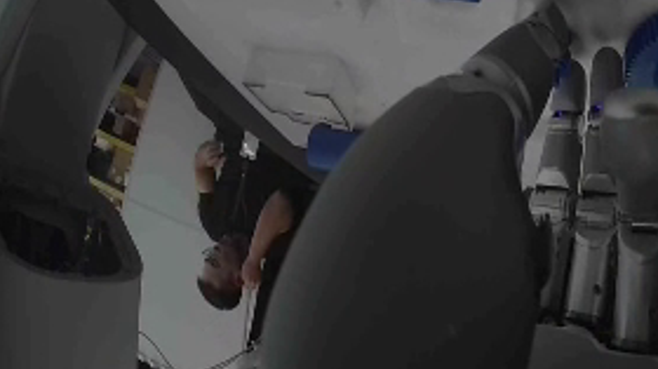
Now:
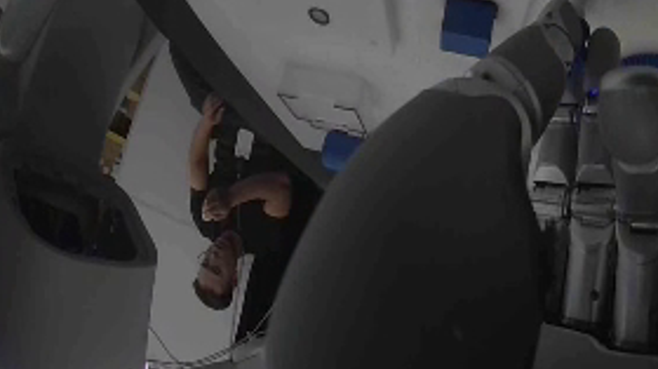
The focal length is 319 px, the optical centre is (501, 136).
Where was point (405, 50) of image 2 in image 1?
[380, 13]
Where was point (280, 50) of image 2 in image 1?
[243, 31]
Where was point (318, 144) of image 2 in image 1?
[303, 140]
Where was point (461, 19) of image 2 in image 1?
out of view
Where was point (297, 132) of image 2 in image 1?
[281, 127]
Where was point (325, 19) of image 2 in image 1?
out of view
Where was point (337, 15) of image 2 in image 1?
out of view
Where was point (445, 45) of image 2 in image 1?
out of view
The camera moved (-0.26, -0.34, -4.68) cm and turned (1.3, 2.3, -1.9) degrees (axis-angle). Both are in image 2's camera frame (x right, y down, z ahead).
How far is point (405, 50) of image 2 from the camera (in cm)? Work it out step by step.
In image 1: (380, 13)
Lens distortion: too large to triangulate
Depth ≈ 18.4 cm
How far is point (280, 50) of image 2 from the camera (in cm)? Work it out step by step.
In image 1: (243, 31)
Lens distortion: too large to triangulate
Depth ≈ 19.4 cm
